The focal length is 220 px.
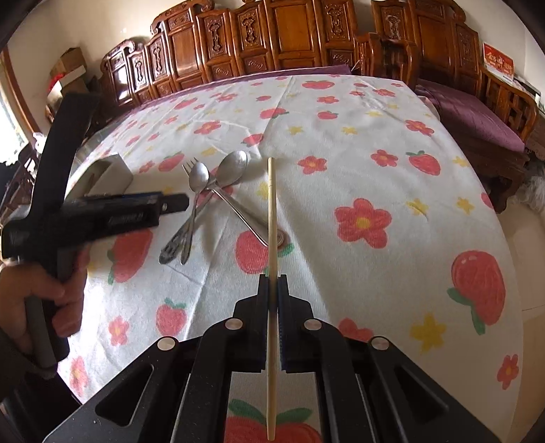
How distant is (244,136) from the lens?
1.058 ft

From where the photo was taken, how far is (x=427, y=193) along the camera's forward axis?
0.196m

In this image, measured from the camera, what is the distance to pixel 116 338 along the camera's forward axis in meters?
0.153

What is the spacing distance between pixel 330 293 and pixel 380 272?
46 mm

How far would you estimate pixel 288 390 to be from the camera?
116 mm

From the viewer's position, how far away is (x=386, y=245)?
171 millimetres

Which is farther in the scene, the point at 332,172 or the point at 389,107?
the point at 389,107

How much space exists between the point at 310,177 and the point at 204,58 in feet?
4.421

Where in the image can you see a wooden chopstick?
(272,217)

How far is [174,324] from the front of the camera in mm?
159

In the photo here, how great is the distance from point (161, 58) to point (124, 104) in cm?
58.4

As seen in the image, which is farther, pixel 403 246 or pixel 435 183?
pixel 435 183

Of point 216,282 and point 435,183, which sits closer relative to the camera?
point 216,282

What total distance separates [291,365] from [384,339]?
3.7cm

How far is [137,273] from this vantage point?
19.9cm

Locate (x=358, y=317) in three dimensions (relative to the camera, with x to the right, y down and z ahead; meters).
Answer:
(0.064, 0.071, 0.140)

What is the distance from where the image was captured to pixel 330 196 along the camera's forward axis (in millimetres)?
216

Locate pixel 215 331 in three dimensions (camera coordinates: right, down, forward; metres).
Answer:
(-0.022, 0.041, 0.073)
